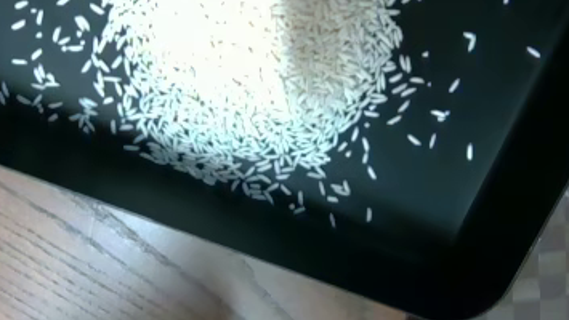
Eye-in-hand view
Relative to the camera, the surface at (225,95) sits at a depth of 0.220 metres.
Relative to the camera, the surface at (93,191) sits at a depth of 0.203 metres.
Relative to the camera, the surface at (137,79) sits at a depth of 0.218 metres.
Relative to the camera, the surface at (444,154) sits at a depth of 0.228 metres.
